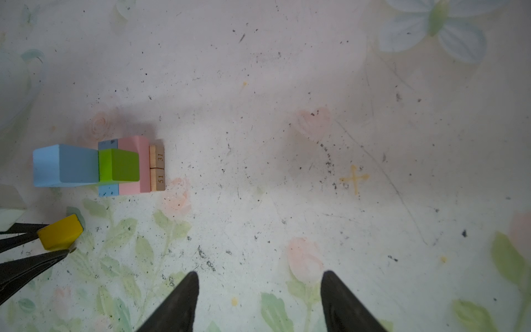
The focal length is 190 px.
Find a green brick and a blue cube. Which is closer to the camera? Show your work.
Green brick: pixel (119, 161), depth ≈ 18.0 cm
Blue cube: pixel (65, 165), depth ≈ 15.1 cm
Compare the depths: 15.1 < 18.0
Answer: blue cube
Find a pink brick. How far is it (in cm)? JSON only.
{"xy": [135, 143], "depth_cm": 20.4}
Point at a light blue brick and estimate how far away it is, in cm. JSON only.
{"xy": [106, 190], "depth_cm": 21.0}
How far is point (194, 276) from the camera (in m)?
0.090
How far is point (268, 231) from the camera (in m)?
0.196
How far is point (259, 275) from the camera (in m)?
0.196
